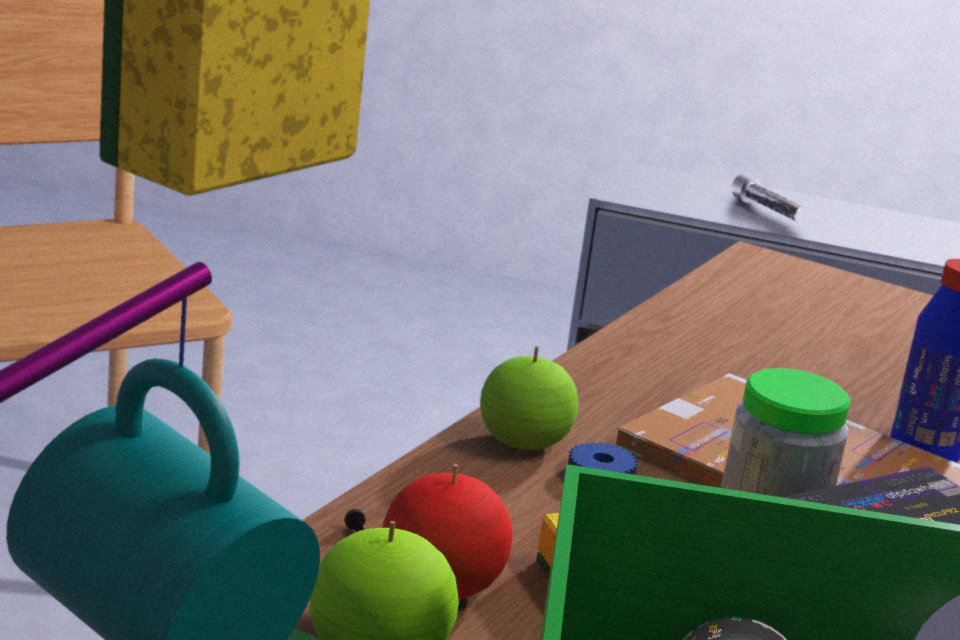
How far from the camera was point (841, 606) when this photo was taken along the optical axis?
0.780 meters

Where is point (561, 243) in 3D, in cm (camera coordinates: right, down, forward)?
(18.6, -17.5, 378.2)

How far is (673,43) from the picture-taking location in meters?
3.562

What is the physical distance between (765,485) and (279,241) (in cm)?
303.7

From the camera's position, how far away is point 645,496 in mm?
770

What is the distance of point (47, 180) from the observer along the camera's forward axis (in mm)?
4070

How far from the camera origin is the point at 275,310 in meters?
3.490

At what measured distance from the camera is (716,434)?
3.536ft

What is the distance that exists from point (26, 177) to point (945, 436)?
333.6cm

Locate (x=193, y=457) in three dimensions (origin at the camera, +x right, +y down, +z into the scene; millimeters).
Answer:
(-102, 49, 590)

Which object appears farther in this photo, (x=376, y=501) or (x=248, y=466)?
(x=248, y=466)

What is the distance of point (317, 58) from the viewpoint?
16.47 inches

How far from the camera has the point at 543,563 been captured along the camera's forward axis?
36.08 inches

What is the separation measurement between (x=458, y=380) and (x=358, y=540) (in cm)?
247.1

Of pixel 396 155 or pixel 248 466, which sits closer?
pixel 248 466

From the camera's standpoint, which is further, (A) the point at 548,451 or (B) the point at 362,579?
(A) the point at 548,451

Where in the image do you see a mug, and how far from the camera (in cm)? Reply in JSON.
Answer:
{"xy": [160, 525], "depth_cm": 56.0}

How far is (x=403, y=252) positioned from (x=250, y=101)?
137.43 inches
